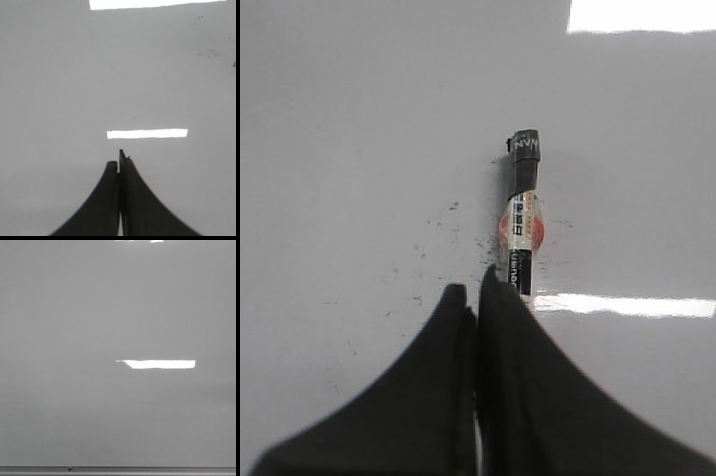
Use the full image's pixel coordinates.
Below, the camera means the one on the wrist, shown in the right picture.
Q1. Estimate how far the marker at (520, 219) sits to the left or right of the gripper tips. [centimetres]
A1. 2.7 to the right

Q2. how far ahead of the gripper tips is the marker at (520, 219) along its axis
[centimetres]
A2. 21.4

